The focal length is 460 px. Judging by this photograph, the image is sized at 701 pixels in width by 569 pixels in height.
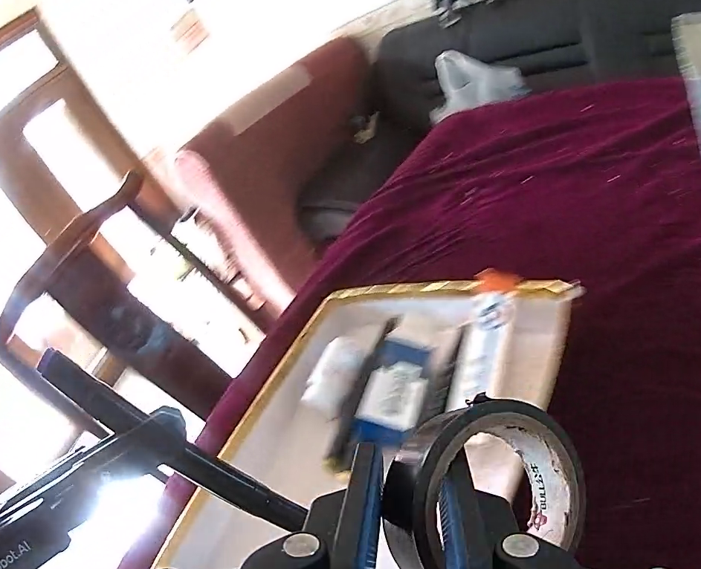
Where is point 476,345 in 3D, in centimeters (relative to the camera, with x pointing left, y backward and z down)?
(-8.3, -29.5, 4.0)

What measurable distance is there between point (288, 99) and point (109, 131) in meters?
2.18

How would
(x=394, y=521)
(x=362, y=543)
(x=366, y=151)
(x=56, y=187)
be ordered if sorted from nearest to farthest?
(x=362, y=543)
(x=394, y=521)
(x=366, y=151)
(x=56, y=187)

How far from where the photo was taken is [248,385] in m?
0.46

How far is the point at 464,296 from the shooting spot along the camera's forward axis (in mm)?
342

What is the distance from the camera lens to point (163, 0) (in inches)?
80.46

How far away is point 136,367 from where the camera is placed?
0.73m

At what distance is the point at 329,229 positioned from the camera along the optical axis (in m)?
1.51

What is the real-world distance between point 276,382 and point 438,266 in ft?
0.63

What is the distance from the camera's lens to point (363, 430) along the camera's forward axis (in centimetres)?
29.8

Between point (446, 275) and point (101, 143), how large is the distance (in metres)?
3.31

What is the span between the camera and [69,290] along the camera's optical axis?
0.67 m

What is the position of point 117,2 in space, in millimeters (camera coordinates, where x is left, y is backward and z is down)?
(1469, -2157, -1766)

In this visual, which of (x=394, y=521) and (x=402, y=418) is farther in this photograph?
(x=402, y=418)

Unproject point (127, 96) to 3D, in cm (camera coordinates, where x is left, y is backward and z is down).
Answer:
(158.1, -275.8, -135.1)

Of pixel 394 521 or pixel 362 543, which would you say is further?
pixel 394 521

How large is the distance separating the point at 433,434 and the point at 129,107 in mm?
3433

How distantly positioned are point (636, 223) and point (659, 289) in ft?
0.29

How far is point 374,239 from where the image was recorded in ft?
1.78

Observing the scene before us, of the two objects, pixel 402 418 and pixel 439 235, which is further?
pixel 439 235

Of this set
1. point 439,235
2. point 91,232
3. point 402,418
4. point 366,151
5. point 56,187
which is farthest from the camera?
point 56,187

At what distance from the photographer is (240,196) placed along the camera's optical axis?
140.4 centimetres

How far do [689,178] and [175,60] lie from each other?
271.4 centimetres
